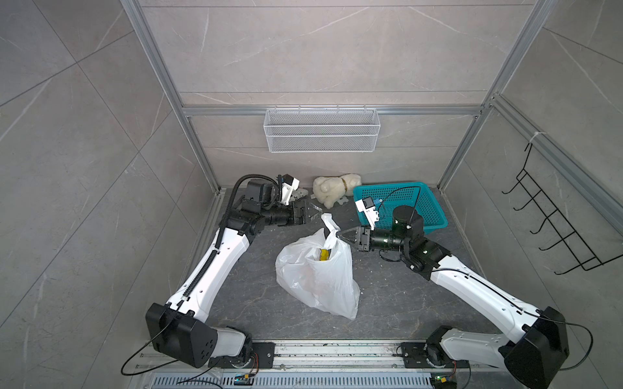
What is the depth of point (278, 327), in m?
0.81
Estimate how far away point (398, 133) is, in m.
1.03
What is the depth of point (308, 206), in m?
0.65
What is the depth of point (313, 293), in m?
0.82
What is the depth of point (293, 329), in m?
0.81
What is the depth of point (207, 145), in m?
1.09
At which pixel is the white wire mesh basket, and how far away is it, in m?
(332, 134), 0.957 m
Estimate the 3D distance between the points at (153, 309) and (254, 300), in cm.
49.7
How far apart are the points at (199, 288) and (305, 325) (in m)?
0.49
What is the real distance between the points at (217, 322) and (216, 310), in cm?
4.4
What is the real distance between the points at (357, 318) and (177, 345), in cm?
57.7
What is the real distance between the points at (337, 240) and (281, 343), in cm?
40.9
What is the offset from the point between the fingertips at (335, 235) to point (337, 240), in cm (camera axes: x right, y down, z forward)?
0.5, 1.5, 0.3
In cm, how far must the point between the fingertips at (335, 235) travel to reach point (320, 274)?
13.3
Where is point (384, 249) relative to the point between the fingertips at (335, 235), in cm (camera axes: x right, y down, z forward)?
12.4, 3.1, -5.4
